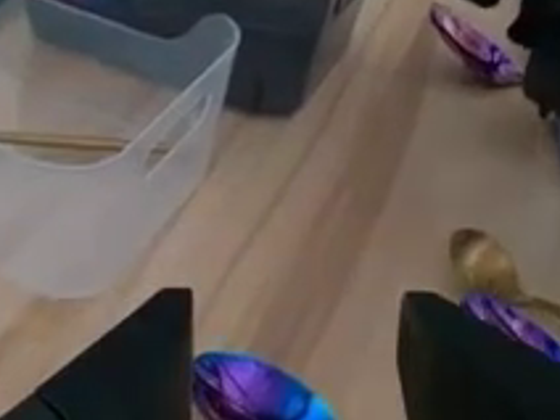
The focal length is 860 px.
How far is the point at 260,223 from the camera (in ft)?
1.37

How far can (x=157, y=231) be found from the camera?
0.40 meters

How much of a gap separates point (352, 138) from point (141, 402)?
0.41m

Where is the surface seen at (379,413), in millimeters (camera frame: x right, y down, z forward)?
(39, 80, 344)

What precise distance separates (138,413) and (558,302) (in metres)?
0.36

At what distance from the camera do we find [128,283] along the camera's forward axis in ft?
1.23

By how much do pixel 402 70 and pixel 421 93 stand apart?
0.03 m

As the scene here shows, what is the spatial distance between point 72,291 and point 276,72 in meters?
0.17

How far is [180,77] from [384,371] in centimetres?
19.0

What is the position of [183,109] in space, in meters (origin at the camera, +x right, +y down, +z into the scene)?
(-0.041, -0.042, 0.356)

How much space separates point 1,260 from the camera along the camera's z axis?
1.203ft

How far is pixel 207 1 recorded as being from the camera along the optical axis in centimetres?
44.1

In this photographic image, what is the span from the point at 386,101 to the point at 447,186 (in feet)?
0.25

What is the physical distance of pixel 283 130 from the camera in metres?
0.48

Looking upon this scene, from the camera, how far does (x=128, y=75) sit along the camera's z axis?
480 millimetres

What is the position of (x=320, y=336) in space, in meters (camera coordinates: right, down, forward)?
(0.017, 0.054, 0.369)

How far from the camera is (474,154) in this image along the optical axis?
0.48 m

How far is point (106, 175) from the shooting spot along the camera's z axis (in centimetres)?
32.1
